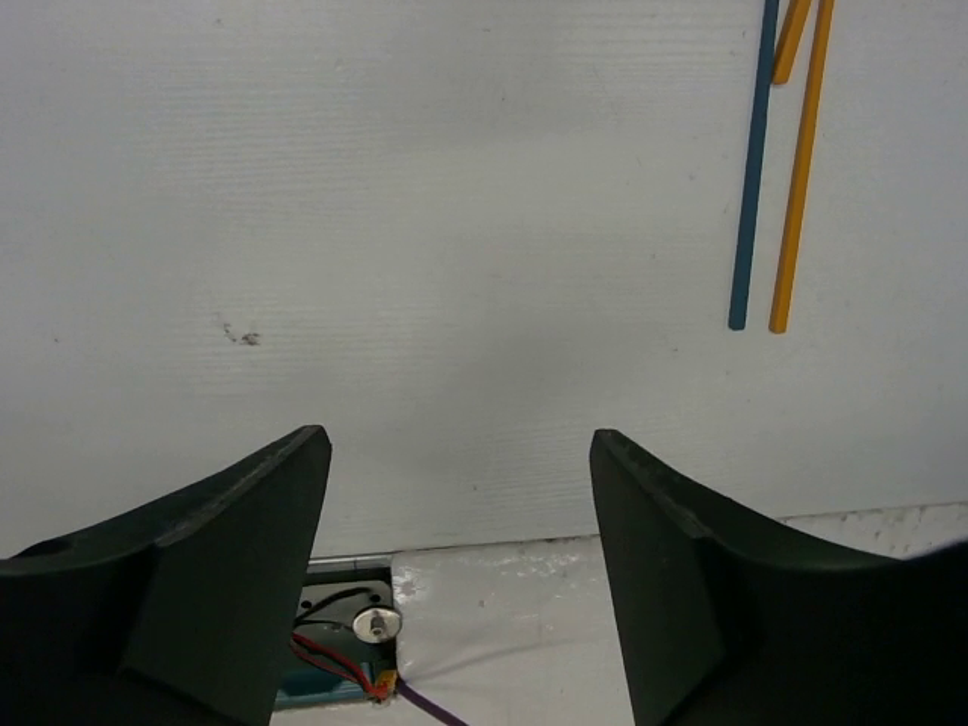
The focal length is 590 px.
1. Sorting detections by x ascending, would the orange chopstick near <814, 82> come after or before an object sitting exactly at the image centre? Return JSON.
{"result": "after"}
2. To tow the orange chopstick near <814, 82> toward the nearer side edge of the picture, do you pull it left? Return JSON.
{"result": "no"}
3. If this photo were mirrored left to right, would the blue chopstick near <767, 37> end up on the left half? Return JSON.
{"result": "yes"}
